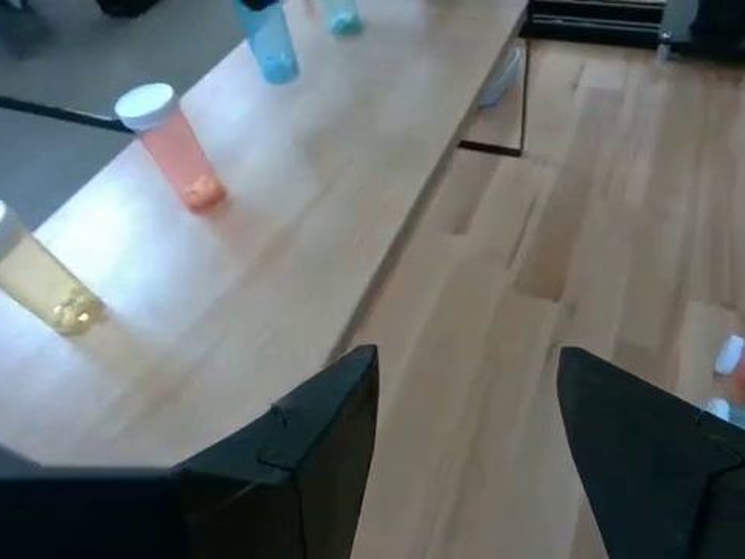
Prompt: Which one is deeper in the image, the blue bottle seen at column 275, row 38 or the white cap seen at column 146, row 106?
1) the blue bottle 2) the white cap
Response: 1

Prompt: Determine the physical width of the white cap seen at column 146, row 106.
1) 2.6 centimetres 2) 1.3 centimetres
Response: 1

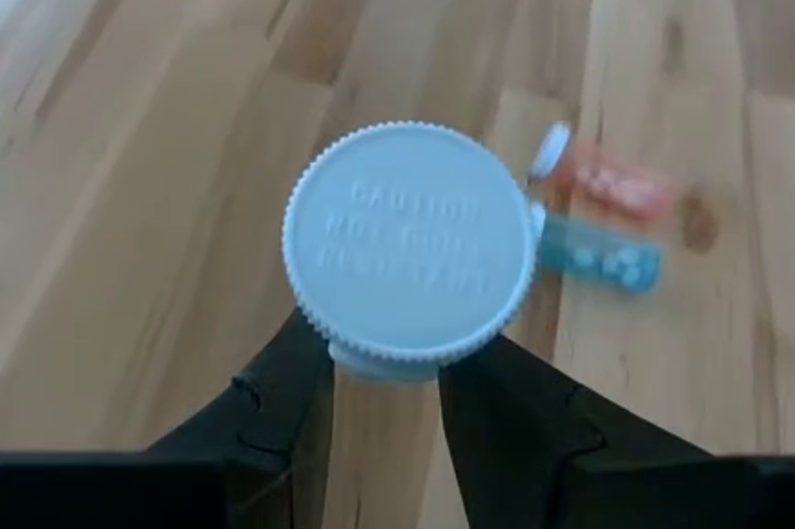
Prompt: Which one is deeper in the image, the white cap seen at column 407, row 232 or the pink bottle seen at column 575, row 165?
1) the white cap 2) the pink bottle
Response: 2

